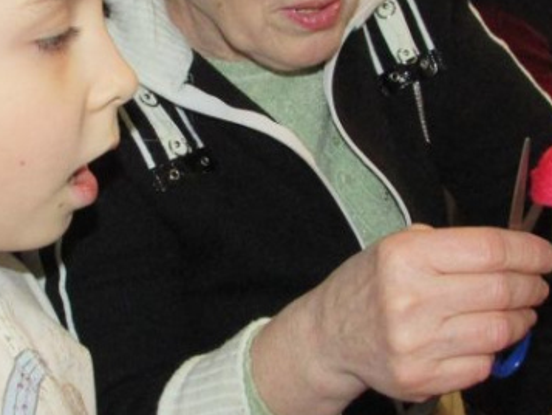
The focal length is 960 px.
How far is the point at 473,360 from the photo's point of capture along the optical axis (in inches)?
31.9

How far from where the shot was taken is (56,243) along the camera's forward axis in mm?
1014

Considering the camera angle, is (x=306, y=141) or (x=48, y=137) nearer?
(x=48, y=137)

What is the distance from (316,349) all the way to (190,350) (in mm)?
278

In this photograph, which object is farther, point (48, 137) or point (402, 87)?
point (402, 87)

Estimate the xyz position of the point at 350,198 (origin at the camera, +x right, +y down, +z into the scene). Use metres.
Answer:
(0.09, -0.01, 1.21)

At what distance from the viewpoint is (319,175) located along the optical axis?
1132 millimetres

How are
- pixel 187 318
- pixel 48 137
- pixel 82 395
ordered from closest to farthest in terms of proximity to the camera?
pixel 48 137, pixel 82 395, pixel 187 318

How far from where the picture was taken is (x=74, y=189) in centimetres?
80

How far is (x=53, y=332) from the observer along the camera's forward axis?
927 mm

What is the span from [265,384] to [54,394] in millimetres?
189

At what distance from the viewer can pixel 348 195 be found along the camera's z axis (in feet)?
3.98

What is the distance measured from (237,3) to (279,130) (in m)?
0.15

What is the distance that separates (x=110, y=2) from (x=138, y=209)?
0.27 metres

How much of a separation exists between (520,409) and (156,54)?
0.92m

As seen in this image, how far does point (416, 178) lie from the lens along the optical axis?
1258 mm

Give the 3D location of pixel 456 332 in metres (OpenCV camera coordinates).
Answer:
(0.15, 0.10, 0.80)

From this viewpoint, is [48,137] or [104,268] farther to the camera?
[104,268]

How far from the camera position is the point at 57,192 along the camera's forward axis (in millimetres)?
776

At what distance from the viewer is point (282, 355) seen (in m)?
0.88

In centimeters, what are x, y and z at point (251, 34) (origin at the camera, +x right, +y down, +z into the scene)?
(-3, -20, 109)

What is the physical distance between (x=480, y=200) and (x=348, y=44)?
11.6 inches

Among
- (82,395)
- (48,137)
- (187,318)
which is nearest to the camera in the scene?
(48,137)
